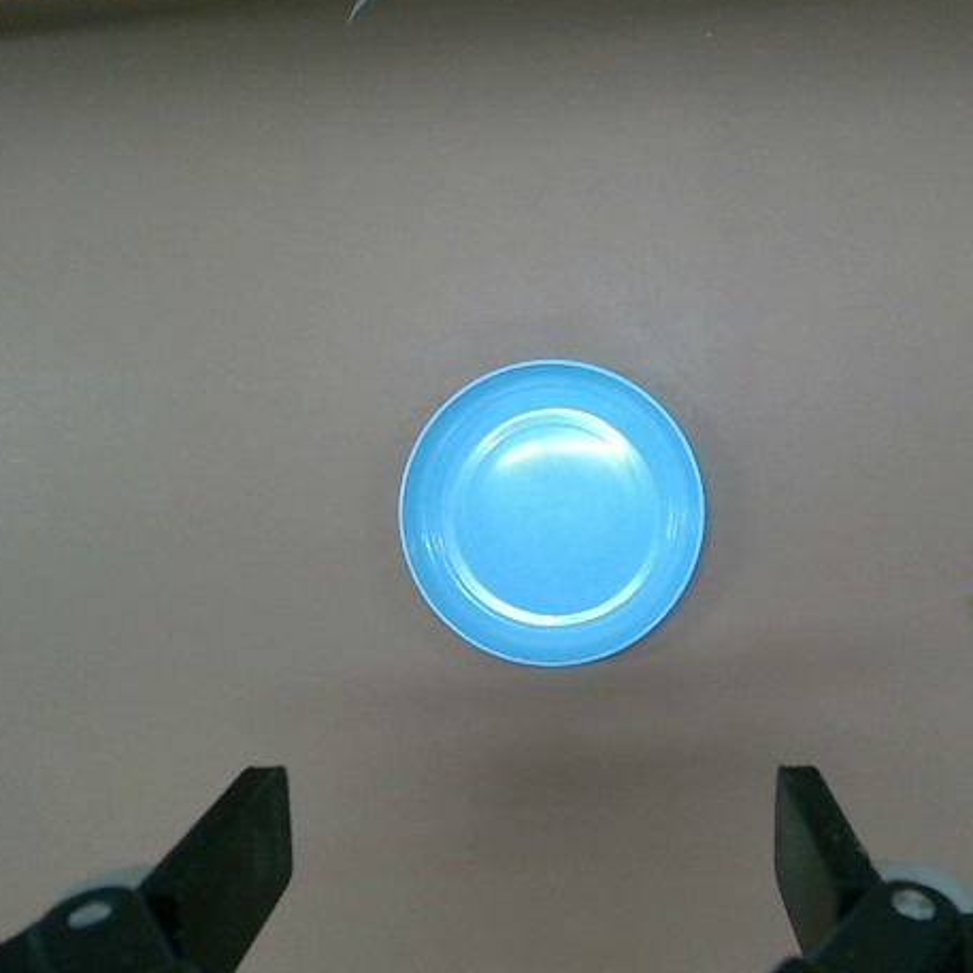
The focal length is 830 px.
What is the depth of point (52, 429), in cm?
57.1
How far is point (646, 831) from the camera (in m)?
0.55
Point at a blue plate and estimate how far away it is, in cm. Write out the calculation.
Pixel: (550, 514)
Endpoints: (399, 513), (705, 513)
Size in the image = 705 - 399 = 306 px
Actual size ≈ 20.0 cm
Depth = focal length × actual size / size in the image = 830 × 20.0 / 306 = 54.2 cm
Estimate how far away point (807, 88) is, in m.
0.56
